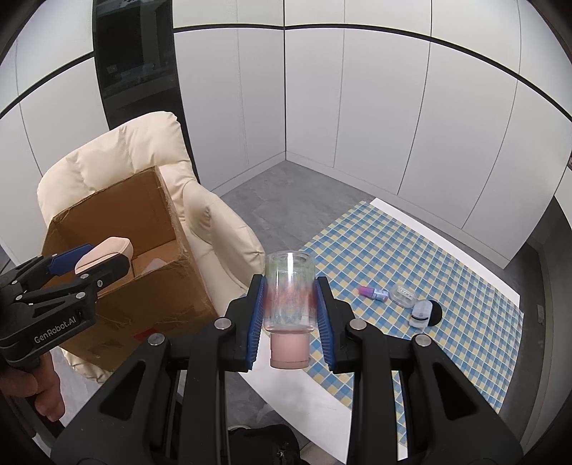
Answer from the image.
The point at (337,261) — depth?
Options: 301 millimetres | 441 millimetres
441 millimetres
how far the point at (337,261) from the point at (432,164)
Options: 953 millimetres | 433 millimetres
953 millimetres
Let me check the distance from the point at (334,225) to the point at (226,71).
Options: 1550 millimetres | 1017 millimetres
1017 millimetres
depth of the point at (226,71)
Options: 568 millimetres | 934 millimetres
934 millimetres
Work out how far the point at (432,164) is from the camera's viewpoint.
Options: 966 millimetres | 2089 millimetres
966 millimetres
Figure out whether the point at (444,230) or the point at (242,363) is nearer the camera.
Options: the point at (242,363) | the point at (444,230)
the point at (242,363)
